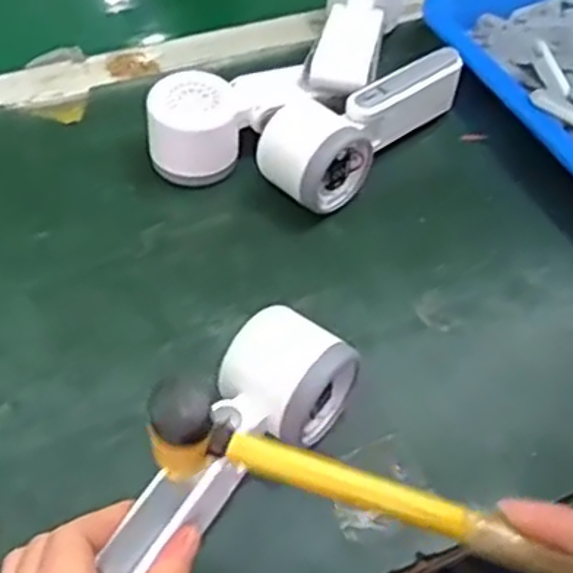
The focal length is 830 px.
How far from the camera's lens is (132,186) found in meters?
0.552

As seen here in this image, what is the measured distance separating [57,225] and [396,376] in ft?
0.765

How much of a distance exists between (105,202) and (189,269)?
0.083 metres

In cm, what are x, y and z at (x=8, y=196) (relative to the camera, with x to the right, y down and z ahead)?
(-18.1, -5.8, 54.0)

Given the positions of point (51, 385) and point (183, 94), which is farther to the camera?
point (183, 94)

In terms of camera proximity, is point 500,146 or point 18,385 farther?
point 500,146

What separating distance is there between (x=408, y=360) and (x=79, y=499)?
193 millimetres

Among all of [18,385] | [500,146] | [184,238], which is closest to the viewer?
[18,385]

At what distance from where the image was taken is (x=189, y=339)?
475 mm

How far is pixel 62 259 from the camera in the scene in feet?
1.674

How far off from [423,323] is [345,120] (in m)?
0.147

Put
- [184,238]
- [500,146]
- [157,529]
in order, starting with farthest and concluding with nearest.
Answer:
[500,146], [184,238], [157,529]

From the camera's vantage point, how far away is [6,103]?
0.599 meters

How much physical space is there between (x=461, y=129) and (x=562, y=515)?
362mm

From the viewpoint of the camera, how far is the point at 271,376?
1.346 feet

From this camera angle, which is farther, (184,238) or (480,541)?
(184,238)

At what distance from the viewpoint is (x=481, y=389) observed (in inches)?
18.00

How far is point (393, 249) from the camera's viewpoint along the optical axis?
0.527 m

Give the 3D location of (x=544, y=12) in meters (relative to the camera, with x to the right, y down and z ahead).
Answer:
(0.208, -0.221, 0.677)

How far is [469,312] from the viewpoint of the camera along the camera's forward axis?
49.4 cm

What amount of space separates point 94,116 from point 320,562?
0.359m

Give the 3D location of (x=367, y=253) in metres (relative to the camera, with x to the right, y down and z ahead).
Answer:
(0.051, -0.021, 0.522)

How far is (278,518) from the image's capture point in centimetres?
40.1
